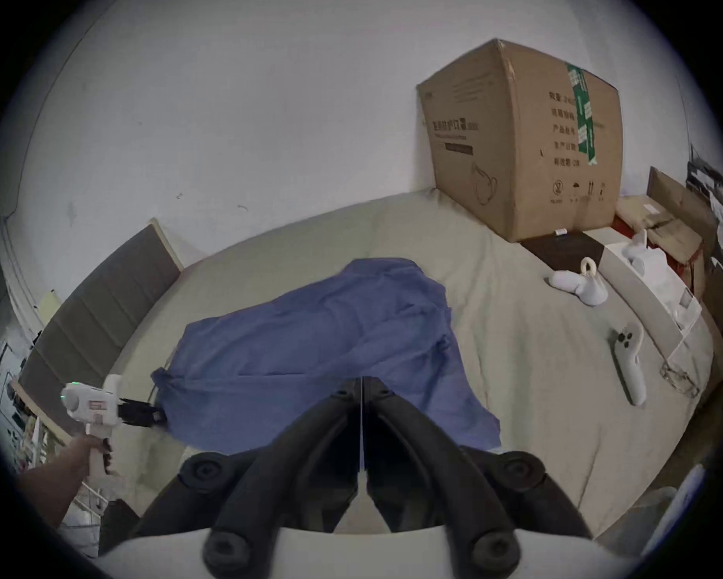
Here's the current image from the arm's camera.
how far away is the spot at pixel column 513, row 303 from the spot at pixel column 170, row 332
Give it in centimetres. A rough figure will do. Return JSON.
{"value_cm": 92}
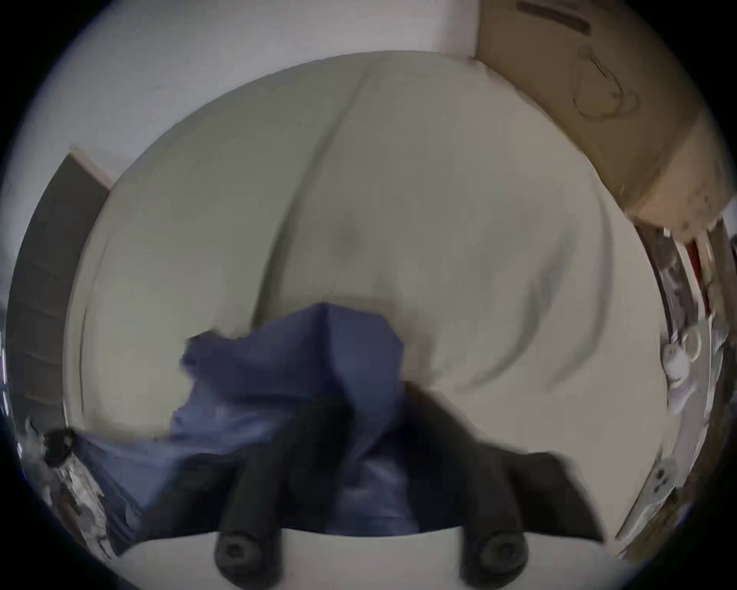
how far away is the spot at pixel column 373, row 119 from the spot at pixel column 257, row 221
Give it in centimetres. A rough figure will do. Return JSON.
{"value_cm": 15}
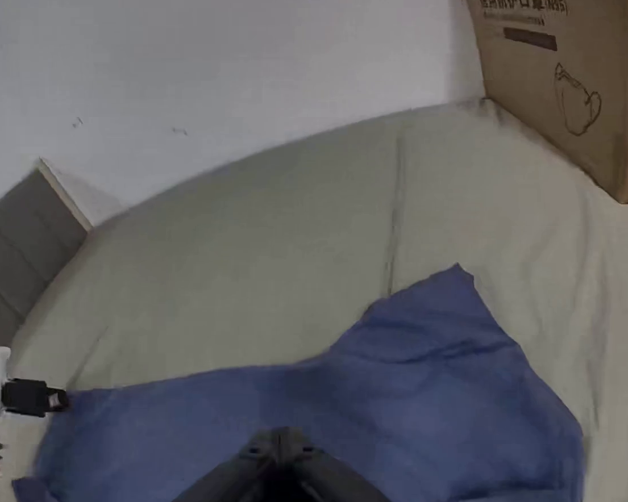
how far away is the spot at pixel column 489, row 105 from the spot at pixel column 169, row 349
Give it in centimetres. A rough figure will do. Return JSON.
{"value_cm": 94}
